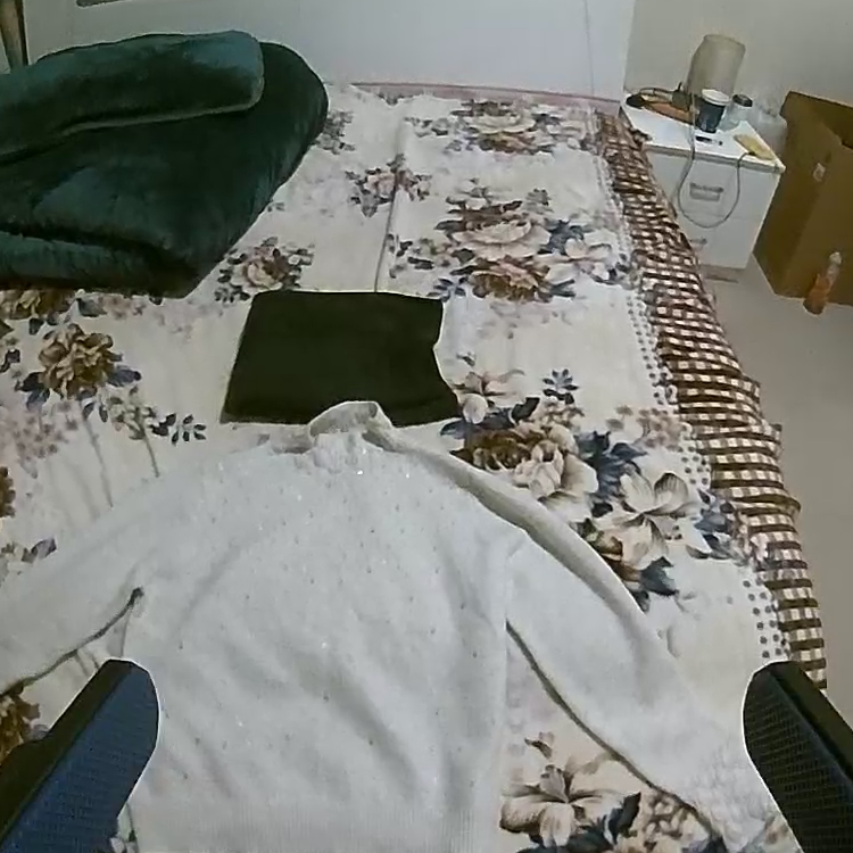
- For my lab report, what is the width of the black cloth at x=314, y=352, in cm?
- 28.4 centimetres
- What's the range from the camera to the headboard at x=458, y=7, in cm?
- 159.6 centimetres
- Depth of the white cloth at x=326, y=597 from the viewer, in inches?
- 30.4 inches
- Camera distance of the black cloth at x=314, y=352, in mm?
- 975 millimetres
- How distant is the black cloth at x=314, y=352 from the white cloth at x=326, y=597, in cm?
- 37.4 centimetres
